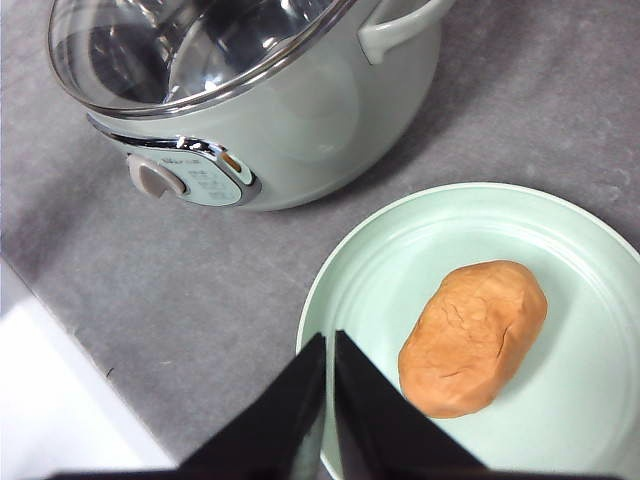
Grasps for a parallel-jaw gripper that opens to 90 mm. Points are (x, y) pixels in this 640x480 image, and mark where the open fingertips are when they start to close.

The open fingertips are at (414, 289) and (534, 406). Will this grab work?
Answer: Yes

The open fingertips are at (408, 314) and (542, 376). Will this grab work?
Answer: Yes

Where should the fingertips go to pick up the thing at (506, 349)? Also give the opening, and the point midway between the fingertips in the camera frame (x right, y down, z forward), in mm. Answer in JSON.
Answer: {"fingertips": [[413, 304], [541, 377]], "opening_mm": 74, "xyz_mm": [78, 54, 245]}

